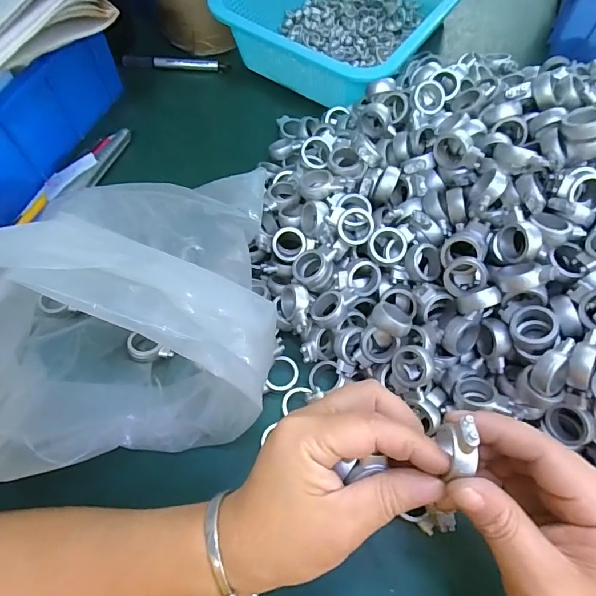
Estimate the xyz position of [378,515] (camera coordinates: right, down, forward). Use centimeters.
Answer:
(3.6, 9.8, 19.2)

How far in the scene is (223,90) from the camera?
0.44 meters

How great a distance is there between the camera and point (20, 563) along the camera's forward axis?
203 millimetres

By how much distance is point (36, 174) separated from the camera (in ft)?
1.19

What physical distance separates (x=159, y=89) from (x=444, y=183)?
30.9 centimetres

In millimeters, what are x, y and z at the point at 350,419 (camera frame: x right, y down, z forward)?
(24, 56, 196)

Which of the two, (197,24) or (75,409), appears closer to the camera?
(75,409)

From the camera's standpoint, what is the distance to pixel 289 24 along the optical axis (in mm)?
458

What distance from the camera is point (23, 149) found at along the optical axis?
34.0 centimetres

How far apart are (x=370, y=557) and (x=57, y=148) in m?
0.40

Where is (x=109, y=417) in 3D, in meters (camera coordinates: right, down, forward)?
(-0.118, 0.075, 0.266)

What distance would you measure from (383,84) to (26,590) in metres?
0.40

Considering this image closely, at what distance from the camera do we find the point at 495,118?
30.3cm

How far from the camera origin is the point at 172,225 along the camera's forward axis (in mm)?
225

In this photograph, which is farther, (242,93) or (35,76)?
(242,93)

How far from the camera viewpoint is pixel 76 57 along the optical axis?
1.146 ft

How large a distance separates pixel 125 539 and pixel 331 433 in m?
0.12

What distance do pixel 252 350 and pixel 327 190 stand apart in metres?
0.15

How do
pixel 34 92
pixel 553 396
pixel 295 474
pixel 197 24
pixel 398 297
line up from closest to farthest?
pixel 295 474, pixel 553 396, pixel 398 297, pixel 34 92, pixel 197 24

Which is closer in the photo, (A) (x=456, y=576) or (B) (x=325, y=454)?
(B) (x=325, y=454)

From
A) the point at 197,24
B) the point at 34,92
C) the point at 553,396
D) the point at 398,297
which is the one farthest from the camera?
the point at 197,24

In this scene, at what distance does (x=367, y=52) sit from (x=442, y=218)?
0.25m

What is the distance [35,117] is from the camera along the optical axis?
0.34m
